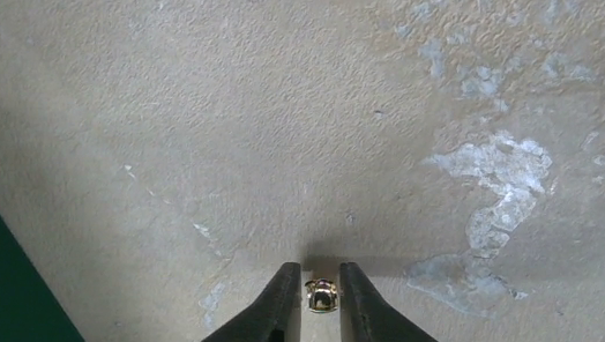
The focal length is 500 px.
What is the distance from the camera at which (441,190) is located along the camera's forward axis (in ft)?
0.46

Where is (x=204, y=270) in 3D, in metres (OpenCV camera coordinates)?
(-0.031, 0.032, 0.160)

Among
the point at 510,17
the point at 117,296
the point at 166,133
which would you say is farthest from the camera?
the point at 117,296

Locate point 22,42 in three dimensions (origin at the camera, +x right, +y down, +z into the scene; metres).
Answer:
(-0.075, -0.034, 0.141)

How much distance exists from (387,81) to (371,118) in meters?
0.01

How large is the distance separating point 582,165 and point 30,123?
15.5 centimetres

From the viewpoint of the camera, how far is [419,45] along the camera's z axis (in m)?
0.13

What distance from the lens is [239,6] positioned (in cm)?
13.0

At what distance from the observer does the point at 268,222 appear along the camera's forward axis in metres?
0.15

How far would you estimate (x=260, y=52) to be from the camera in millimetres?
133

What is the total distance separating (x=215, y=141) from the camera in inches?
5.64

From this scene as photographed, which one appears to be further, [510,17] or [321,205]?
[321,205]

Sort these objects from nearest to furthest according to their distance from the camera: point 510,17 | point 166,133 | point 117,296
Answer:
1. point 510,17
2. point 166,133
3. point 117,296

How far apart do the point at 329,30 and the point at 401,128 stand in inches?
1.23

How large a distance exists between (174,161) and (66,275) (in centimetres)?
6.1

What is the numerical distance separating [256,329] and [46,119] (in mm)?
97

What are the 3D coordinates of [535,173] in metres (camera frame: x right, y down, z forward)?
(0.063, 0.001, 0.133)

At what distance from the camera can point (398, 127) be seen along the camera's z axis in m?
0.14

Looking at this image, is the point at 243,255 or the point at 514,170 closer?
the point at 514,170

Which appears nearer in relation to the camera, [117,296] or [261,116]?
[261,116]

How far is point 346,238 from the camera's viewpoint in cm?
14.9

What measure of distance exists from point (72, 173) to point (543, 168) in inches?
5.33

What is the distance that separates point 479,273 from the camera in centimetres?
14.7
